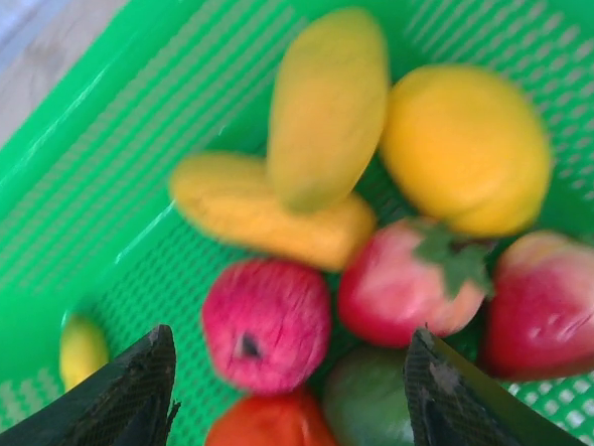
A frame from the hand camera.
Find the distance between the surface at [12, 246] and the camera.
=> 214 mm
What's the camera depth reading for the surface at [153, 189]?
=> 241 mm
What distance separates the surface at [181, 240] from the surface at [451, 22]?
=> 209 mm
Estimate the real-world distance between the surface at [120, 17] and the surface at [386, 296].
=> 161 mm
What's the distance to the surface at [120, 17] from the camera position?
=> 164 mm
What distance is there between the surface at [153, 189] and the surface at [401, 60]?
=> 167 mm
What distance separates the surface at [181, 240] from the camera?
=> 260 mm
